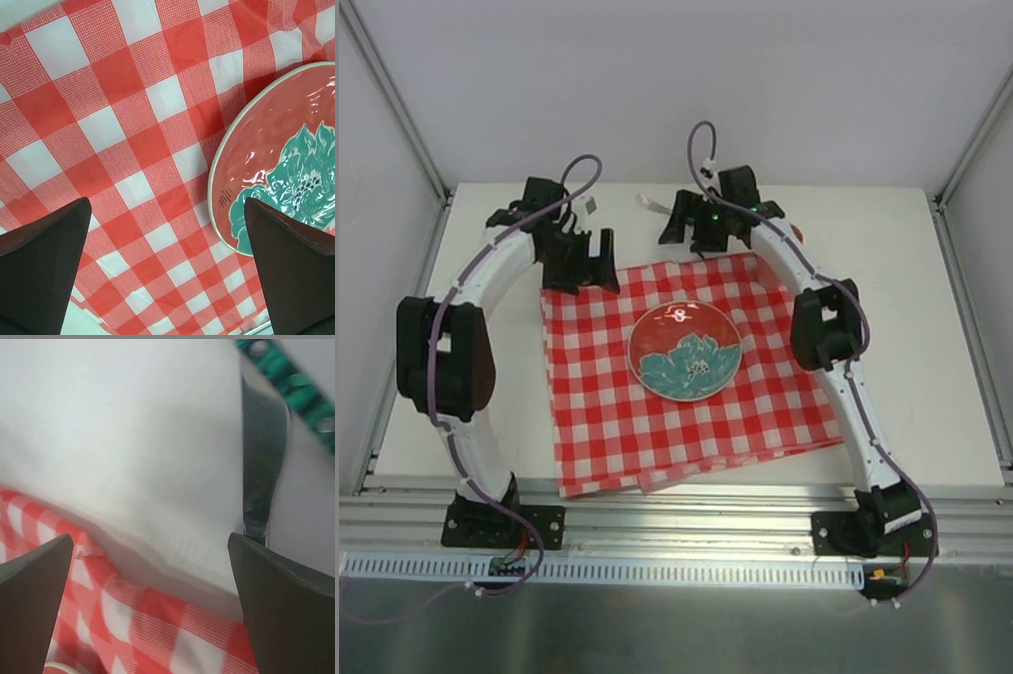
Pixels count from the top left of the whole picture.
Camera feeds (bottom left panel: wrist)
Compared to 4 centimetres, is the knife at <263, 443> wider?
No
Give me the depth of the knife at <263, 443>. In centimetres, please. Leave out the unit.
13.3
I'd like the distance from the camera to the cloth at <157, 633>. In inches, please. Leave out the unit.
6.8
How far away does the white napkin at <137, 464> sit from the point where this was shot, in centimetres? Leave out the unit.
18.7
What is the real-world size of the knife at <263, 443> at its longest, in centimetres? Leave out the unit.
7.0
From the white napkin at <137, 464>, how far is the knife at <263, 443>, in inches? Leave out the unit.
3.3
